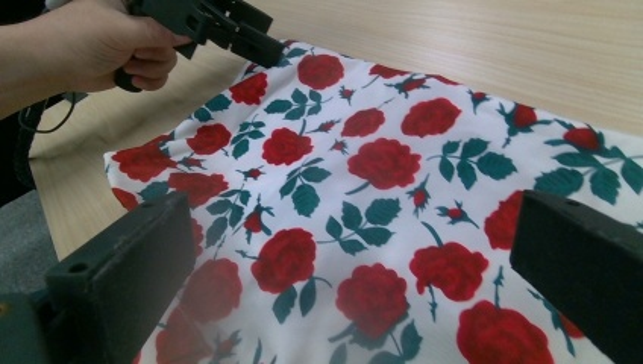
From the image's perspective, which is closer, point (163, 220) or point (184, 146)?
point (163, 220)

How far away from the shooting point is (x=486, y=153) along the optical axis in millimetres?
174

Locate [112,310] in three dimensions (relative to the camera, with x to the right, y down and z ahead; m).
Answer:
(-0.038, 0.024, 0.060)

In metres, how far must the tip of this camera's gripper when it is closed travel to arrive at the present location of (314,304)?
0.064

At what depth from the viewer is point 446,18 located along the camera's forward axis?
0.308 metres

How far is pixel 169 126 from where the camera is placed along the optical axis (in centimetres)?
30.4

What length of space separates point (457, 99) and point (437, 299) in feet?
0.377

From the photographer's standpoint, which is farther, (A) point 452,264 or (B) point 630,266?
(A) point 452,264

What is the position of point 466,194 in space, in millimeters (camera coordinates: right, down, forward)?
(75, 7, 169)

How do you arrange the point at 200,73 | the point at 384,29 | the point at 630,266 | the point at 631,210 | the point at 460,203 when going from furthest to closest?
the point at 200,73 → the point at 384,29 → the point at 460,203 → the point at 631,210 → the point at 630,266

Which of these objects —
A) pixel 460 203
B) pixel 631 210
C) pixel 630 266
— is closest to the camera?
pixel 630 266

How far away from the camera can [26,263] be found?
3.943ft

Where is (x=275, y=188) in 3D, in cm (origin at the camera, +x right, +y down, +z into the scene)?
(-2.7, 0.5, 19.8)

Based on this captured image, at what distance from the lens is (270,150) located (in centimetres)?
23.5

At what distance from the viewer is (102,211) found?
24.6 centimetres

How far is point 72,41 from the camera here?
0.232 metres

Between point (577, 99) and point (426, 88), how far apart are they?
0.093 m

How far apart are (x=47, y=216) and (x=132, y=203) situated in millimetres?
115

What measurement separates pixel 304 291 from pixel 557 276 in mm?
103

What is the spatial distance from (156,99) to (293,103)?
0.595 ft

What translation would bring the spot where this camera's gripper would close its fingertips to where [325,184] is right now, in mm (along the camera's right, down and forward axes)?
(-6, -5, 76)

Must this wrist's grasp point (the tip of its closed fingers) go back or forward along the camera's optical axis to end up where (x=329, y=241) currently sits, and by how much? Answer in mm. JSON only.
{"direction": "forward", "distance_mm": 54}

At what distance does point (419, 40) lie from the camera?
0.967 ft

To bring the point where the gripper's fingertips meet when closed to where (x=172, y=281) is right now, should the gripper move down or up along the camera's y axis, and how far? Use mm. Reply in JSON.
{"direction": "down", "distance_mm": 19}

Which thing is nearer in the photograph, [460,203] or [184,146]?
[460,203]

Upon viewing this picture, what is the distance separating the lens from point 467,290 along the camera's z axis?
140 mm

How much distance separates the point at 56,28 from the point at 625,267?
1.046 ft
